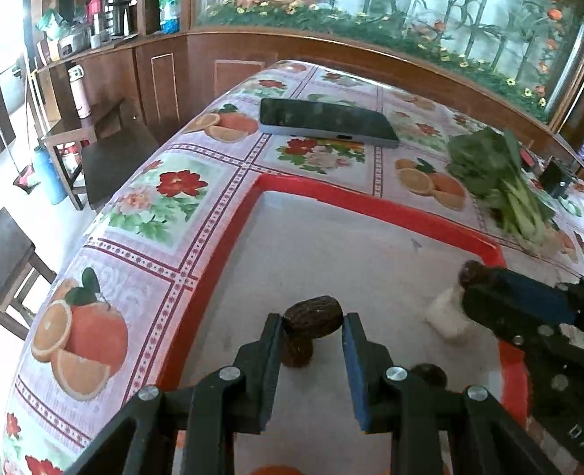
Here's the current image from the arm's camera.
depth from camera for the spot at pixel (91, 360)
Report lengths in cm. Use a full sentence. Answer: The distance between the lens and the spot at pixel (91, 360) is 11.5cm.
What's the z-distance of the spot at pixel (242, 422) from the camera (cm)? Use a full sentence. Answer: In this image, the depth of the spot at pixel (242, 422) is roughly 6.4cm.
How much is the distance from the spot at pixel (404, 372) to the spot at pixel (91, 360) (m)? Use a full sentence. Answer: The spot at pixel (404, 372) and the spot at pixel (91, 360) are 0.162m apart.
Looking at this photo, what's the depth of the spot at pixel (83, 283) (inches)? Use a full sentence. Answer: The camera is separated from the spot at pixel (83, 283) by 5.6in.
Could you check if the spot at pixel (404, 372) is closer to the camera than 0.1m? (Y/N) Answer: Y.
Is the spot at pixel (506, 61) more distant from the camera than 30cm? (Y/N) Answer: Y.
